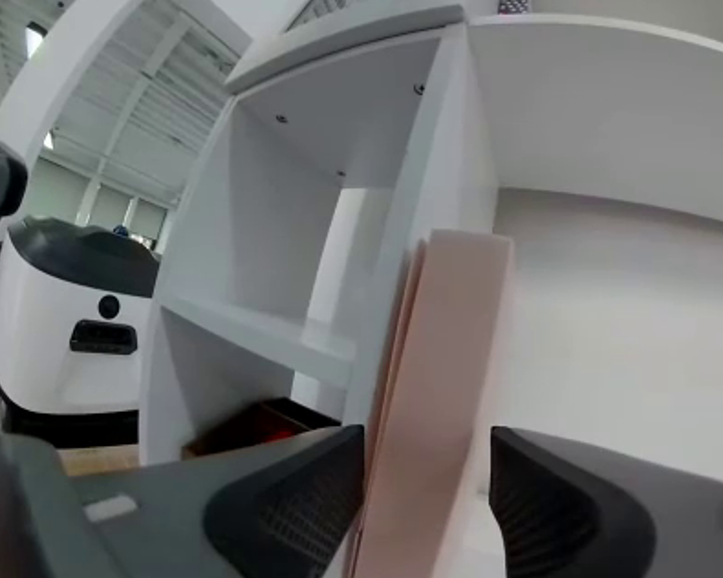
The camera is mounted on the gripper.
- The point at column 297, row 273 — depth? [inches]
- 17.2 in
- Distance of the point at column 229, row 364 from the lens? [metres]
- 0.351 m
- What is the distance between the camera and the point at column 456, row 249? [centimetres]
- 10.9 cm
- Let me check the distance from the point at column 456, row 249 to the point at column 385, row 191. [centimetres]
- 40.2 cm
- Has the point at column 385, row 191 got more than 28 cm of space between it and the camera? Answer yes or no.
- yes
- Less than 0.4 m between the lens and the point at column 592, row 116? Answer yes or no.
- yes
